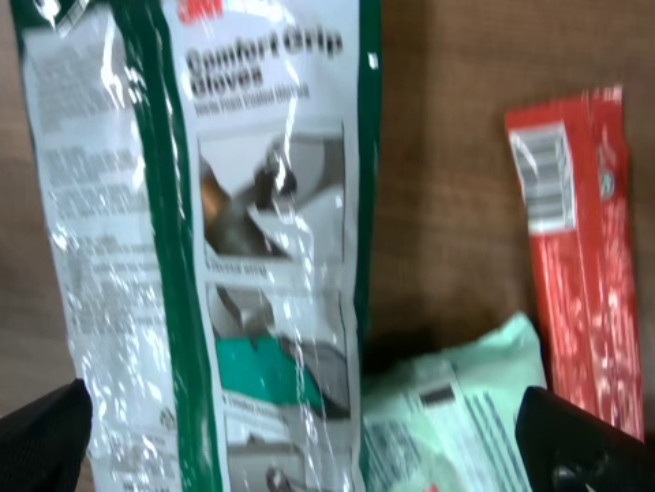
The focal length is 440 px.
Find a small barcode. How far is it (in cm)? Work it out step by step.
Location: (541, 144)
Opposite edges: (536, 129), (559, 232)
Apparent size = √((559 − 536)² + (232 − 129)²) = 106 px
Real size ≈ 3.3 cm
Depth = focal length × real size / apparent size = 440 × 3.3 / 106 = 13.7 cm
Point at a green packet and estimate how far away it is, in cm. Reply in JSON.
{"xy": [442, 403], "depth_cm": 14.2}
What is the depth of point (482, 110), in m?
0.15
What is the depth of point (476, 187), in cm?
15.1
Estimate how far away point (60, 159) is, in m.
0.17
